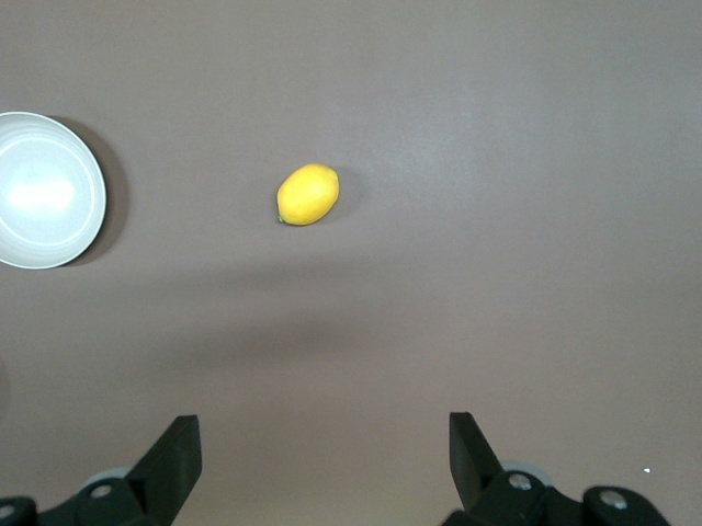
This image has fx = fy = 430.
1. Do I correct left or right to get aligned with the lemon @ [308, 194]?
left
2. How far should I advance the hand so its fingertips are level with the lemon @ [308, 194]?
13.7 in
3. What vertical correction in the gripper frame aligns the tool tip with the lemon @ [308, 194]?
up by 4.0 in
